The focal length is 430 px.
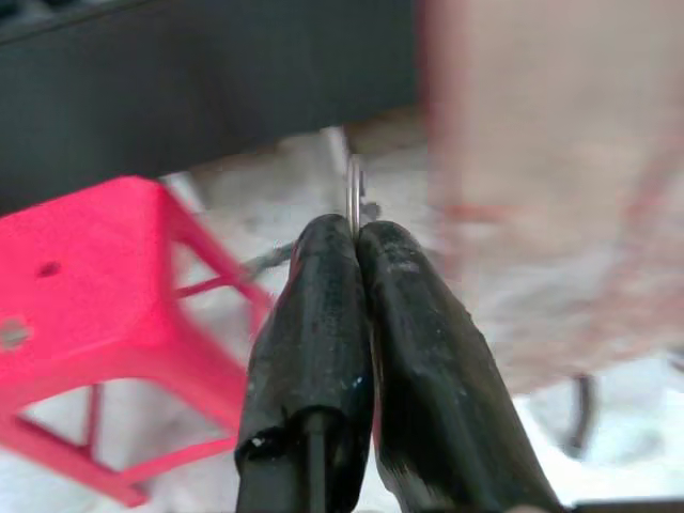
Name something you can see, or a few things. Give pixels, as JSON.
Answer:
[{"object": "thin metal key ring", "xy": [353, 191]}]

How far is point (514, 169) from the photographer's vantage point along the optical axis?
0.222 meters

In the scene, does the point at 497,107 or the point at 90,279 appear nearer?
the point at 497,107

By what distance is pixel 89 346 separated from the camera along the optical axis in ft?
1.449

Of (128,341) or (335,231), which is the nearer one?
(335,231)

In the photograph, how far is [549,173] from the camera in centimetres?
22.9

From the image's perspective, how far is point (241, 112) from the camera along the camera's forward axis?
876 millimetres

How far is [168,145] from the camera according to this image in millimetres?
899

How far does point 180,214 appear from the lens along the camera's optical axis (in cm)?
63.2

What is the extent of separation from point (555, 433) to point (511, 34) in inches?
28.90

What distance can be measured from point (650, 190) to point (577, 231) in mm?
45

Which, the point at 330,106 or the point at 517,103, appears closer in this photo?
the point at 517,103

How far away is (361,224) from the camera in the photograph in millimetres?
99

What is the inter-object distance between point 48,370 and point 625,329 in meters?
0.571

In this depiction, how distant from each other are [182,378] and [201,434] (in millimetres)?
406

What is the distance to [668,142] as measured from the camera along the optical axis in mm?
232

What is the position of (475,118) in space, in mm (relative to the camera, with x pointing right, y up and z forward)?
(64, 61, 201)

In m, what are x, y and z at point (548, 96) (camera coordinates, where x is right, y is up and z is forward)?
(0.095, 0.069, 0.194)
